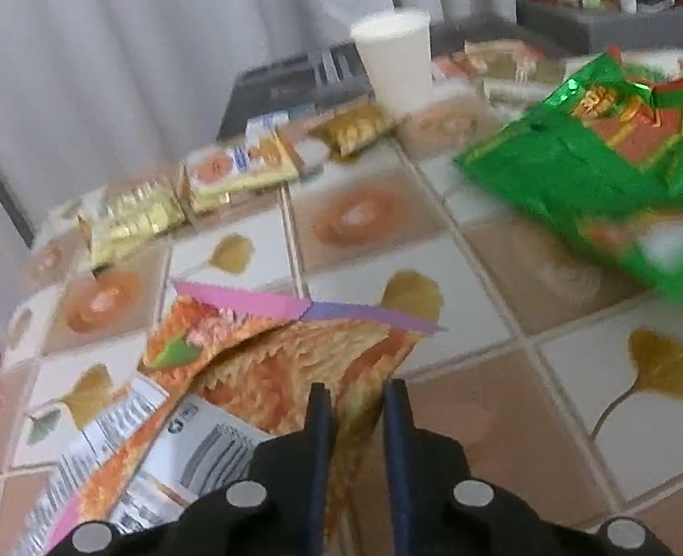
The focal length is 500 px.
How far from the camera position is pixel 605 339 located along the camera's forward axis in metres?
0.210

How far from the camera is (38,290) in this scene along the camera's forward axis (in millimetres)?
382

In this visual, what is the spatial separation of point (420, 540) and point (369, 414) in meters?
0.050

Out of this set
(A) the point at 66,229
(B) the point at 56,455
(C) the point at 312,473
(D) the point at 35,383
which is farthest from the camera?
(A) the point at 66,229

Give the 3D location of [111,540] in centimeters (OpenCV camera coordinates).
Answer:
(-3.7, 4.1, 6.5)

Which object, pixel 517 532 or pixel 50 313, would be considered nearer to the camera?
pixel 517 532

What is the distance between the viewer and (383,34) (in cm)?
38.8

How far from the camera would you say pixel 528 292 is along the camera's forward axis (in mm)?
246

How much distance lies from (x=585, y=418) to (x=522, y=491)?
0.140 feet

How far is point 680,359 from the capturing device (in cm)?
18.8

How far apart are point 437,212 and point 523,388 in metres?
0.145

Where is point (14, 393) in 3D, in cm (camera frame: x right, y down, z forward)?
(-22.8, 8.0, 28.6)

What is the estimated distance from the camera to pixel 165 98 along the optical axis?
974mm

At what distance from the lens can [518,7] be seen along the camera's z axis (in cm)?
102.3

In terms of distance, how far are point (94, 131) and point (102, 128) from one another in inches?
0.92

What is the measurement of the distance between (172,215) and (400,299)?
212mm

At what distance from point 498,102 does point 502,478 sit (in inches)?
13.79

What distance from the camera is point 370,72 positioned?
41.6 centimetres

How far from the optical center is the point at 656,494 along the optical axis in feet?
0.489

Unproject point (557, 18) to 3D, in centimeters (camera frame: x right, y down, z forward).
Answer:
(46.8, -56.5, 90.6)

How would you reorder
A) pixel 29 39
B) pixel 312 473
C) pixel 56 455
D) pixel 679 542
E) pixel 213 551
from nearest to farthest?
1. pixel 213 551
2. pixel 312 473
3. pixel 679 542
4. pixel 56 455
5. pixel 29 39

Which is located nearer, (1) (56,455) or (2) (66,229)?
(1) (56,455)

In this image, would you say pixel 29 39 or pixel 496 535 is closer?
pixel 496 535
